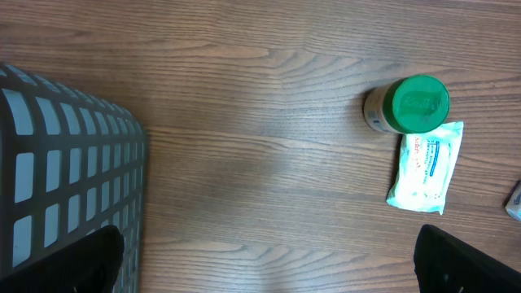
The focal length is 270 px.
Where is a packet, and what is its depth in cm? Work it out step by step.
Position in the image: (429, 150)
Edges: (400, 157), (453, 170)
Size in the image = √((453 − 400)² + (170 − 157)²) = 55 px
Actual size ≈ 7.3 cm
Distance = focal length × actual size ÷ size in the image = 270 × 7.3 ÷ 55 = 35.8 cm
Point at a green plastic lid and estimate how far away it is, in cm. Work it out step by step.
Position in the image: (417, 100)
Edges: (383, 104), (449, 104)
Size in the image = 449 − 383 = 66 px
Actual size ≈ 7.0 cm
Distance = focal length × actual size ÷ size in the image = 270 × 7.0 ÷ 66 = 28.6 cm
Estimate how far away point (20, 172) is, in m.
0.14
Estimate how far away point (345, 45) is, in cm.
37.0
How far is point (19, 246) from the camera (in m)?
0.14
